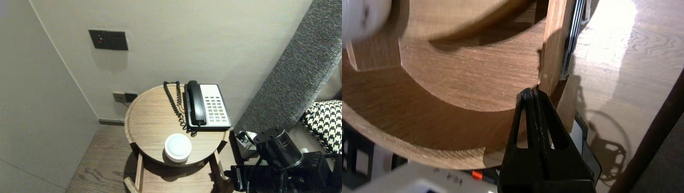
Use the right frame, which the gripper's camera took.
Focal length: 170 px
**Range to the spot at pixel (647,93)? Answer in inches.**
Approx. 25.0in

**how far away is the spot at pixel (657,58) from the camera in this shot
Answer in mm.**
Approx. 598mm

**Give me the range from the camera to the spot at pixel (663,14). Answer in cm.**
Approx. 56.1cm

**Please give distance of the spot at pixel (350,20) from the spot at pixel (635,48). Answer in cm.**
Approx. 75.5cm

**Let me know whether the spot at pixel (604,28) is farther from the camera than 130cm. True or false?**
False

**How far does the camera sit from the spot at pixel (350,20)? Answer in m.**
Approx. 0.114m

